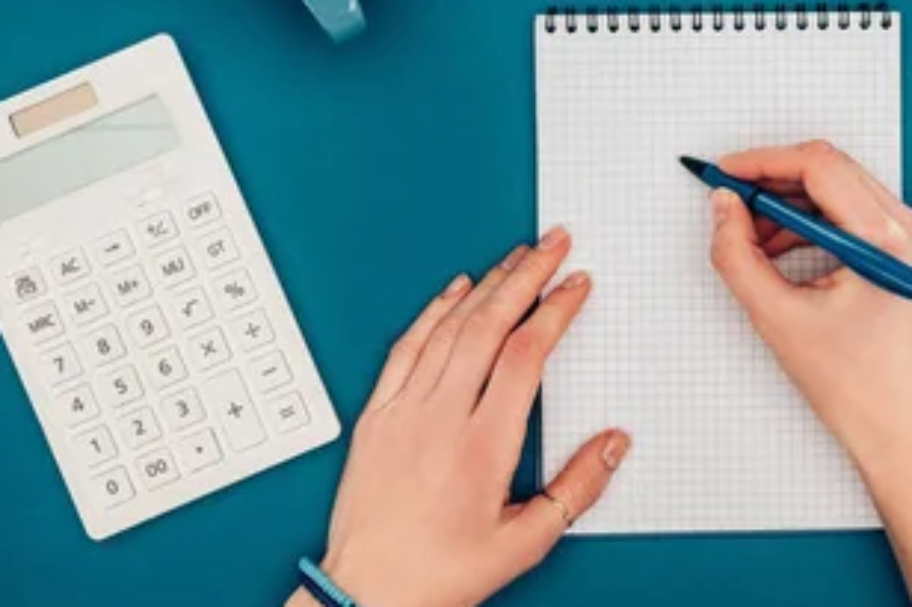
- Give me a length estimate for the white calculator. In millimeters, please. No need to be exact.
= 176
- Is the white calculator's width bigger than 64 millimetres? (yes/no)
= yes
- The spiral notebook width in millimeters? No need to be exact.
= 145
